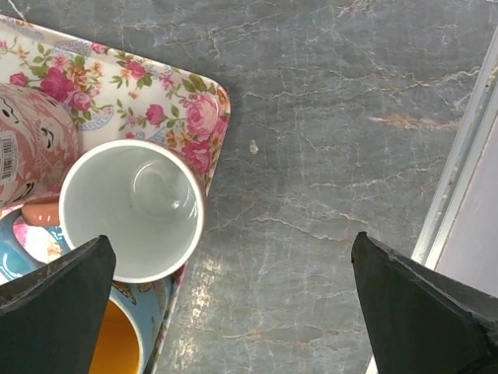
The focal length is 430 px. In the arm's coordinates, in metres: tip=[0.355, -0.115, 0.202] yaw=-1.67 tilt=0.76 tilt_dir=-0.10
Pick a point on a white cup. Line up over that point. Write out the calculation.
White cup: pixel (132, 193)
Spot straight below the gripper: (234, 188)
Offset right in the picture ≈ -0.078 m
Offset up in the picture ≈ -0.003 m
Picture right, in the arm's axes = (cos(yaw), sin(yaw)) = (cos(-1.67), sin(-1.67)) = (-0.099, -0.995)
Picture up, in the arm's axes = (-sin(yaw), cos(yaw)) = (0.995, -0.099)
Move = offset right × picture right + offset up × picture up = -0.078 × (-0.099, -0.995) + (-0.003) × (0.995, -0.099) = (0.005, 0.078) m
Goal = tip + move = (0.355, -0.115) + (0.005, 0.078) = (0.360, -0.037) m
Distance to move = √(0.005² + 0.078²) = 0.078 m
Lined up before moving (within 0.02 m)? 0.078 ≥ 0.02, so no
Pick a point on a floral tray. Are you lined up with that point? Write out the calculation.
Floral tray: pixel (132, 98)
Spot straight below the gripper: (234, 188)
Offset right in the picture ≈ -0.079 m
Offset up in the picture ≈ 0.070 m
Picture right, in the arm's axes = (cos(yaw), sin(yaw)) = (cos(-1.67), sin(-1.67)) = (-0.099, -0.995)
Picture up, in the arm's axes = (-sin(yaw), cos(yaw)) = (0.995, -0.099)
Move = offset right × picture right + offset up × picture up = -0.079 × (-0.099, -0.995) + 0.070 × (0.995, -0.099) = (0.077, 0.072) m
Goal = tip + move = (0.355, -0.115) + (0.077, 0.072) = (0.432, -0.043) m
Distance to move = √(0.077² + 0.072²) = 0.105 m
Lined up (within 0.02 m)? 0.105 ≥ 0.02, so no
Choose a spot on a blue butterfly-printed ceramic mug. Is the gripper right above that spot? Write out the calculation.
Blue butterfly-printed ceramic mug: pixel (132, 320)
Spot straight below the gripper: (234, 188)
Offset right in the picture ≈ -0.056 m
Offset up in the picture ≈ -0.061 m
Picture right, in the arm's axes = (cos(yaw), sin(yaw)) = (cos(-1.67), sin(-1.67)) = (-0.099, -0.995)
Picture up, in the arm's axes = (-sin(yaw), cos(yaw)) = (0.995, -0.099)
Move = offset right × picture right + offset up × picture up = -0.056 × (-0.099, -0.995) + (-0.061) × (0.995, -0.099) = (-0.055, 0.062) m
Goal = tip + move = (0.355, -0.115) + (-0.055, 0.062) = (0.300, -0.053) m
Distance to move = √((-0.055)² + 0.062²) = 0.083 m
Lined up (within 0.02 m)? 0.083 ≥ 0.02, so no
